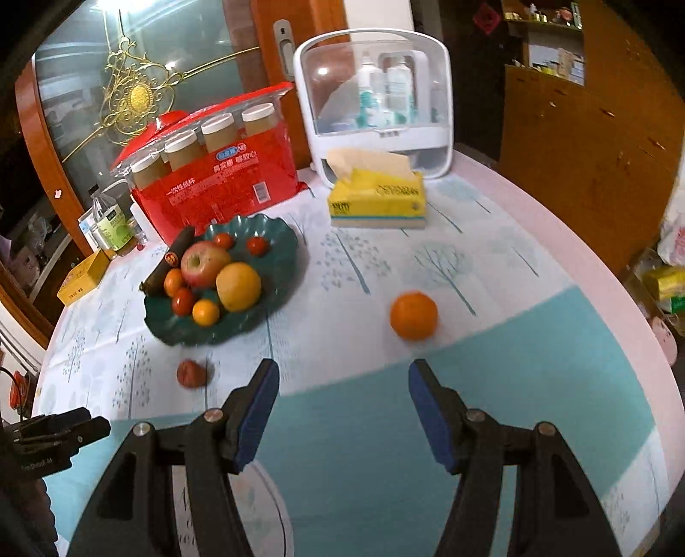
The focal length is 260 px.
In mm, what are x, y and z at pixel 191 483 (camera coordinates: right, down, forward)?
(-38, 47, 44)

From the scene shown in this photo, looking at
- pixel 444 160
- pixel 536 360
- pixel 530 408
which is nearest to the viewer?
pixel 530 408

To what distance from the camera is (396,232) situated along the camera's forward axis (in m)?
0.347

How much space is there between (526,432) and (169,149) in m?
0.484

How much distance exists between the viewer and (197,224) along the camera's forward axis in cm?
40.0

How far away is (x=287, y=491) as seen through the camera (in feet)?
0.536

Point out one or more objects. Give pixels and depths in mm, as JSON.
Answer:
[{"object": "orange", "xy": [413, 315], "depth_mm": 219}, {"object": "dark green wavy plate", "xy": [283, 256], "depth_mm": 327}, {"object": "yellow tissue pack", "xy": [377, 199], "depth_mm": 325}, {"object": "red apple", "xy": [204, 262], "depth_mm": 279}, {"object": "yellow pear", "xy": [238, 286], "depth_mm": 262}, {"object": "white storage box", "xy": [377, 107], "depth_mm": 351}]

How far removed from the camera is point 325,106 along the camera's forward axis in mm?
351

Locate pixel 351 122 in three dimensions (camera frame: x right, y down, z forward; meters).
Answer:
(0.014, -0.289, 0.369)

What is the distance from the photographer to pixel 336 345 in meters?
0.248

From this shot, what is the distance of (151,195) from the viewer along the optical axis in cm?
31.4

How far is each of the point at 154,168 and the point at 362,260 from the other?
0.359 m

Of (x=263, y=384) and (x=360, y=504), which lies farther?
(x=360, y=504)

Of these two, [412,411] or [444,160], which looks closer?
[412,411]

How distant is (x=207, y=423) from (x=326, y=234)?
32.5 centimetres

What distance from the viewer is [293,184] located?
1.470 ft

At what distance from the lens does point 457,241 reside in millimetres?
320

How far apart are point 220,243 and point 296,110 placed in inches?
12.99
